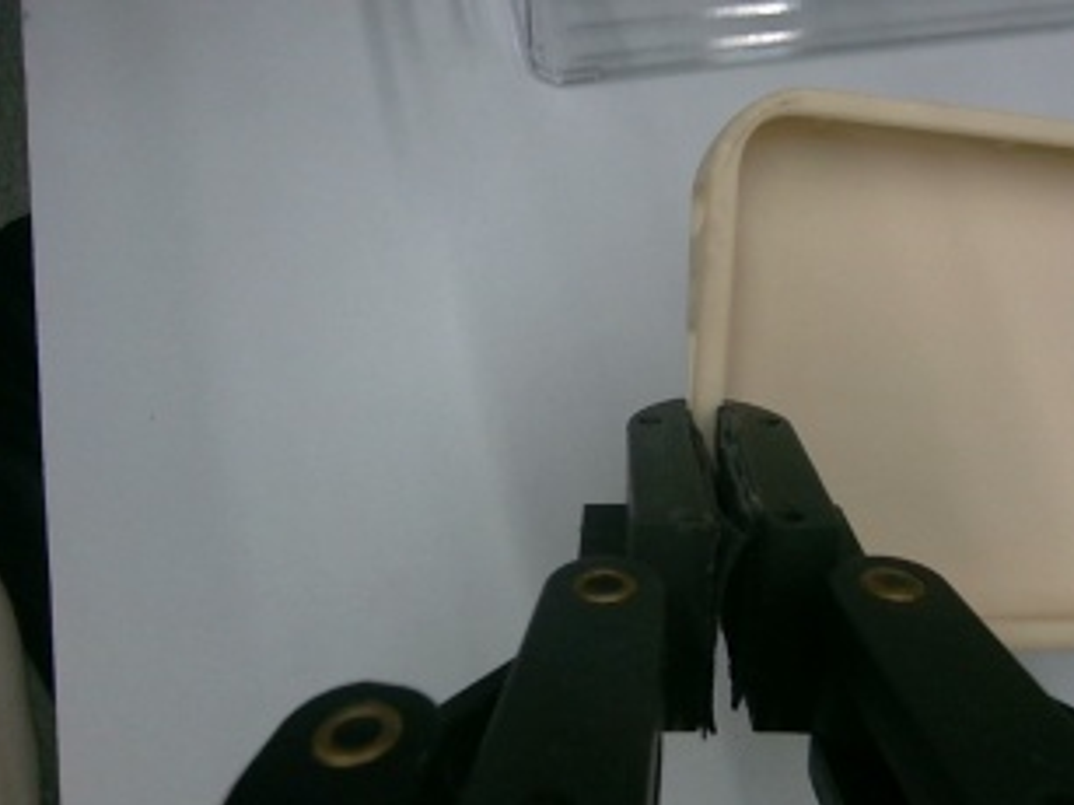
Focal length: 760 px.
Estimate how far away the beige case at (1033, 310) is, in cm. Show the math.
True size: about 6.7 cm
Endpoints: (1033, 120), (1033, 645)
Apparent size = 645 - 120 = 525 px
Distance = focal length * true size / apparent size = 760 * 6.7 / 525 = 9.7 cm
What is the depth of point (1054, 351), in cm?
10.2
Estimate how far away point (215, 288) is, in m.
0.17
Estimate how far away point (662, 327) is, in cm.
17.3
